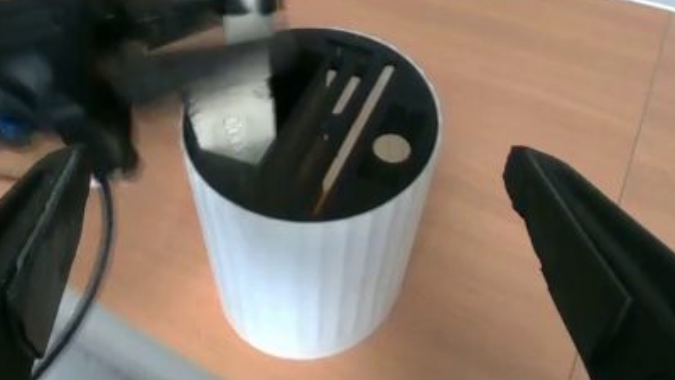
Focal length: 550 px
Q1. What's the depth to pixel (407, 272)? I need it in m.
A1. Roughly 0.468 m.

Q2. Depth to pixel (130, 238), please. I need it in m.
A2. Roughly 0.480 m.

Q3. Is pixel (134, 85) out past 0.4 m from the camera? (yes/no)
A3. No.

Q4. how far away is pixel (348, 53) from the camera in this shot
I need it in m.
A4. Roughly 0.339 m.

